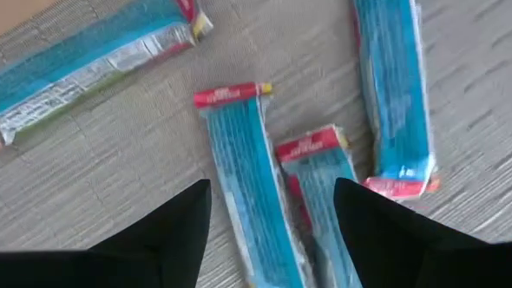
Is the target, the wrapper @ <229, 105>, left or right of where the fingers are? left
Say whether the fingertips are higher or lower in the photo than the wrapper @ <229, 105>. lower
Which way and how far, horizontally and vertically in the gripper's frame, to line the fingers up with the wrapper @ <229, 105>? left: 20 mm and up: 21 mm
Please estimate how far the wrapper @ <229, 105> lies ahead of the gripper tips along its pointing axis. 53 mm
